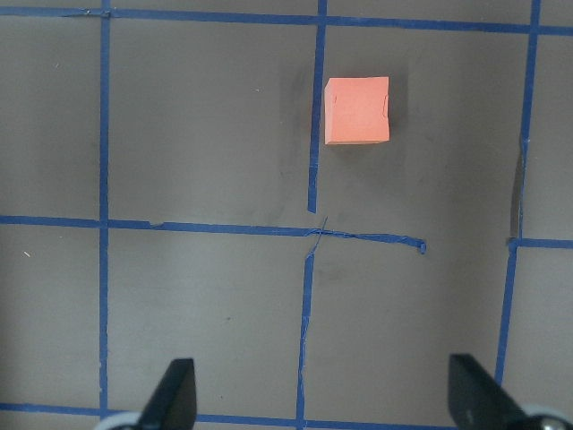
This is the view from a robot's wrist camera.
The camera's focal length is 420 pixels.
Camera-to-orange block at (357,112) range?
=> 41.4 cm.
depth from camera for pixel (18,90)
=> That's 47.3 cm.
Quick one: depth of pixel (310,335)?
=> About 49.9 cm.
More than 21 cm between the camera and pixel (518,355)? Yes or no?
=> yes
Depth to pixel (195,20), please.
=> Around 46.2 cm.
distance from camera to pixel (48,73)?
=> About 47.1 cm from the camera.
What is the distance between the camera and pixel (161,355)?
=> Roughly 50.5 cm.
